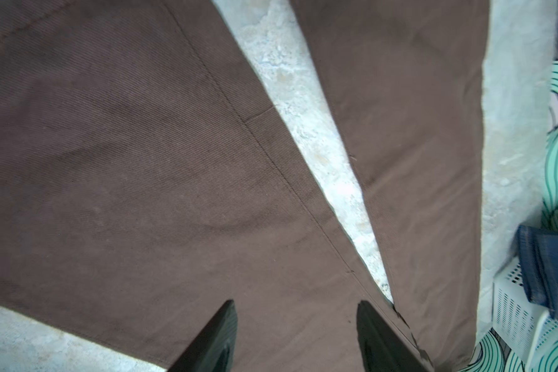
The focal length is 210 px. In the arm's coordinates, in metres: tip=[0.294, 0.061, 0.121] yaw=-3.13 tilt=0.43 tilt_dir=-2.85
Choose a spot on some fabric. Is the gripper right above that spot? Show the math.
Fabric: at (398, 51)
Spot straight below the gripper: (243, 207)
Error right in the image: about 0.159 m
Error up in the image: about 0.128 m
Image right, in the arm's axes = (cos(yaw), sin(yaw)) = (cos(-3.13), sin(-3.13)) = (-1.000, -0.012)
Image up, in the arm's axes = (-sin(yaw), cos(yaw)) = (0.012, -1.000)
Move = error right * image right + error up * image up = 0.159 * (-1.000, -0.012) + 0.128 * (0.012, -1.000) = (-0.157, -0.130) m
Target = tip + move = (0.294, 0.061) + (-0.157, -0.130) = (0.137, -0.069) m
Length of the move = sqrt((-0.157)^2 + (-0.130)^2) = 0.204 m
Lined up (within 0.02 m)? 0.204 >= 0.02, so no
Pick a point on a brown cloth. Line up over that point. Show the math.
Brown cloth: at (166, 212)
Spot straight below the gripper: (243, 207)
Error right in the image: about -0.059 m
Error up in the image: about 0.008 m (measured parallel to the ground, though from here the point appears below the landing spot)
Image right, in the arm's axes = (cos(yaw), sin(yaw)) = (cos(-3.13), sin(-3.13)) = (-1.000, -0.012)
Image up, in the arm's axes = (-sin(yaw), cos(yaw)) = (0.012, -1.000)
Move = error right * image right + error up * image up = -0.059 * (-1.000, -0.012) + 0.008 * (0.012, -1.000) = (0.059, -0.007) m
Target = tip + move = (0.294, 0.061) + (0.059, -0.007) = (0.353, 0.054) m
Length of the move = sqrt(0.059^2 + (-0.007)^2) = 0.059 m
Lined up to begin with (within 0.02 m)? 0.059 >= 0.02, so no
